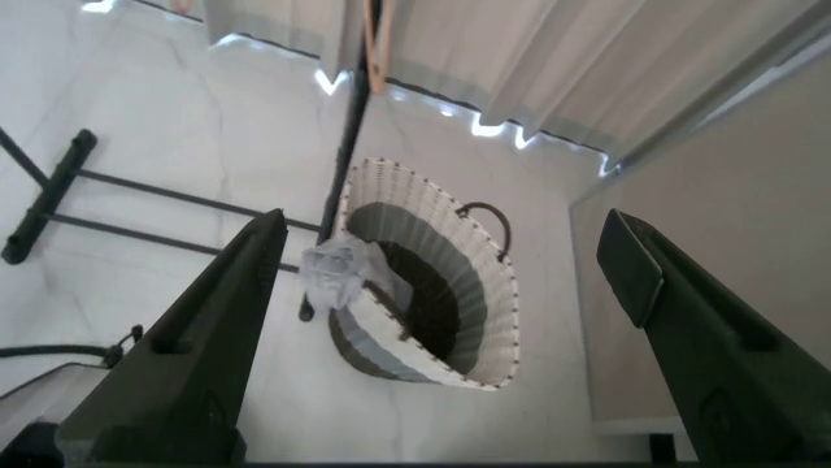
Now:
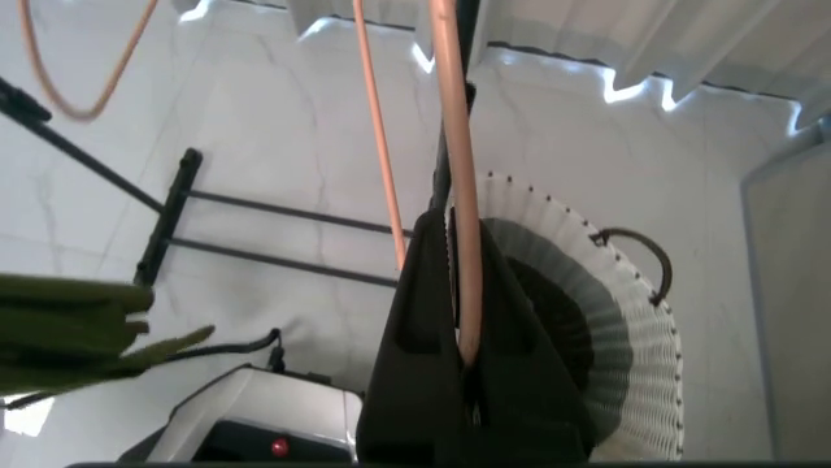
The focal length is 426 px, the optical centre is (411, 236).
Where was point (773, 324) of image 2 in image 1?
[590, 309]
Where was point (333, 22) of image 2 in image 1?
[242, 40]
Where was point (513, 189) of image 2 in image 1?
[399, 173]
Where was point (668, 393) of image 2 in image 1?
[508, 324]
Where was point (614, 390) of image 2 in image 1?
[474, 339]
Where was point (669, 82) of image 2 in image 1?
[520, 128]
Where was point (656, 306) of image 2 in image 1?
[501, 262]
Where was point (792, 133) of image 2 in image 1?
[602, 174]
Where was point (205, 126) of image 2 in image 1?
[100, 112]
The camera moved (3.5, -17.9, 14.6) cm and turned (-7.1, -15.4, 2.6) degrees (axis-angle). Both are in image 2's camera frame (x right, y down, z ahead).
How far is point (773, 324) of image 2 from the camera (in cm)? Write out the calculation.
In image 1: (590, 309)
Lens distortion: small
Corrected for the turn = (590, 309) rotated by (7.1, 15.4, -2.6) degrees = (745, 251)
Disparity in y = 251 - 324 = -73 px
Pixels from centre = 251 - 236 = 15 px
Depth = (focal length * move down - pixels from centre * move ahead) / disparity = (426 * (-17.9) - 15 * 14.6) / (-73) = (-7625.4 - 219) / (-73) = -7844.4 / (-73) = 107.5 cm
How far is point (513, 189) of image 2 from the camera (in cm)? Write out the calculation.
In image 1: (399, 173)
Lens distortion: small
Corrected for the turn = (399, 173) rotated by (7.1, 15.4, -2.6) degrees = (513, 113)
Disparity in y = 113 - 189 = -76 px
Pixels from centre = 113 - 236 = -123 px
Depth = (focal length * move down - pixels from centre * move ahead) / disparity = (426 * (-17.9) - (-123) * 14.6) / (-76) = (-7625.4 - (-1795.8)) / (-76) = -5829.6 / (-76) = 76.7 cm
